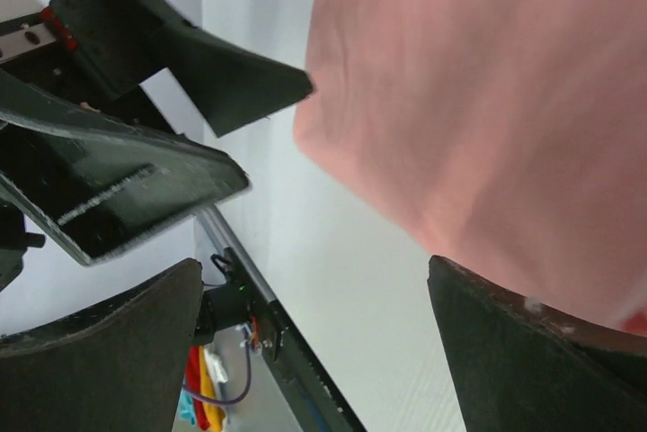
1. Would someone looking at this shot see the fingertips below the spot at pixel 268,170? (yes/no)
Yes
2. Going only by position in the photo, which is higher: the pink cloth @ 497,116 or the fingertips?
The pink cloth @ 497,116
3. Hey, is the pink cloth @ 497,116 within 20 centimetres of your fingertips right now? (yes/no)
Yes
